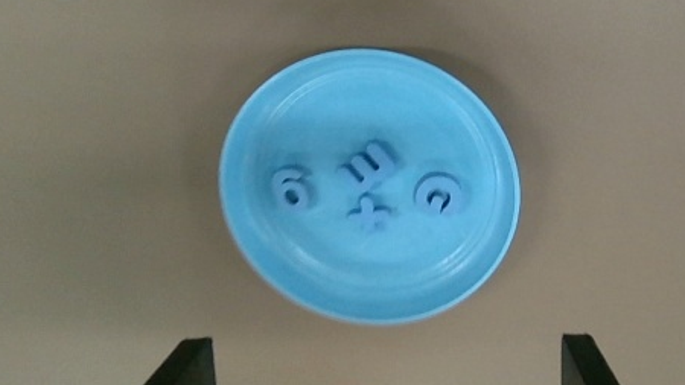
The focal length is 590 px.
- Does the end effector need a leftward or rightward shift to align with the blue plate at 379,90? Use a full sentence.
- To line up with the blue plate at 379,90, the gripper must shift left.
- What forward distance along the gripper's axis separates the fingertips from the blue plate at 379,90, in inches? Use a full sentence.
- For the fingertips to be even with the blue plate at 379,90, the arm must advance 8.9 inches.
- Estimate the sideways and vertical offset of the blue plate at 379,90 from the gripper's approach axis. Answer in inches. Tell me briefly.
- The gripper should go 0.7 inches left and 2.4 inches up.
